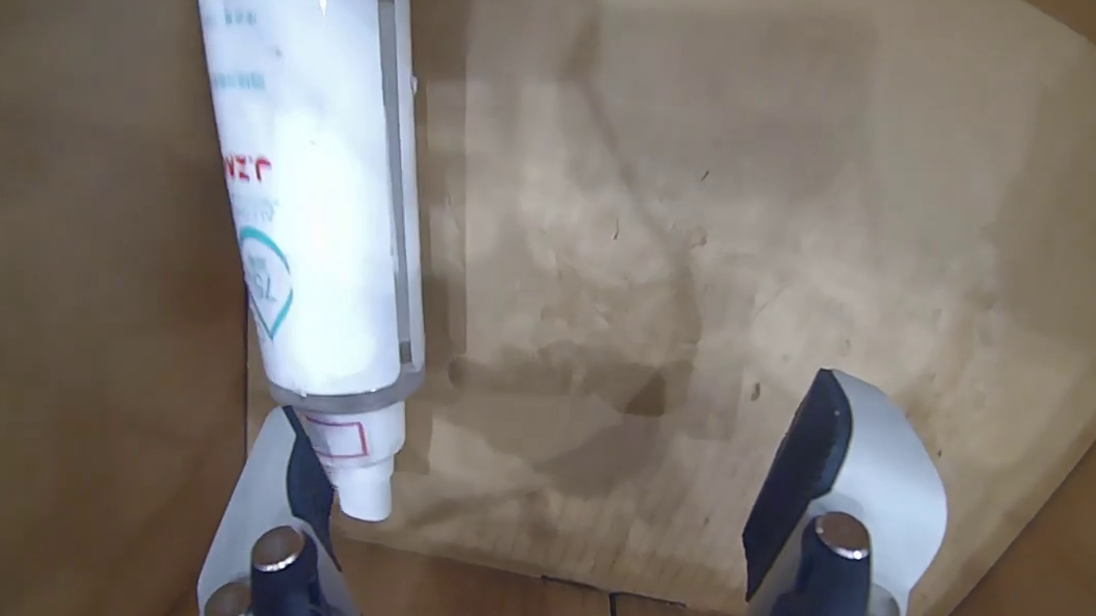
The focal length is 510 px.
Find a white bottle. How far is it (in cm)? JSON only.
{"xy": [304, 10], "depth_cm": 8.5}
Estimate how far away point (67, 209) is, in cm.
9.2
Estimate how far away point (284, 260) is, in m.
0.10
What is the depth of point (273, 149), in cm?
9.3
